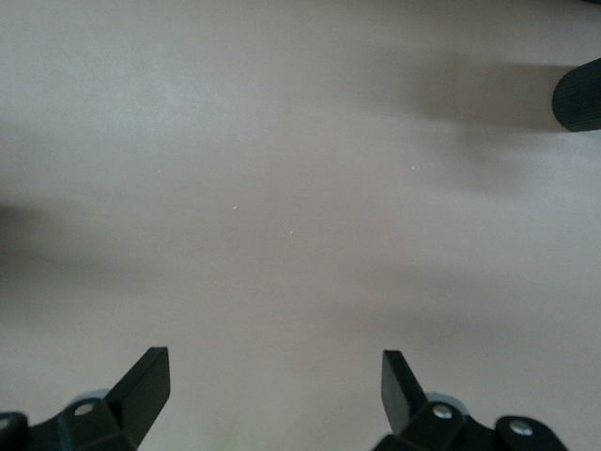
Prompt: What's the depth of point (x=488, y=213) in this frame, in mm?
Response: 570 millimetres

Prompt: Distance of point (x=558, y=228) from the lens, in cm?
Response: 57.4 centimetres

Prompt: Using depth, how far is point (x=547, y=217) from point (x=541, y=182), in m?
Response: 0.057 metres

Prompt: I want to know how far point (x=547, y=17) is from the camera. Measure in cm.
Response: 52.2 centimetres

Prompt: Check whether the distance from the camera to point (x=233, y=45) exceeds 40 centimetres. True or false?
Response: true

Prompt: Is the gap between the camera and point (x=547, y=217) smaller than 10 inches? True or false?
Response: false

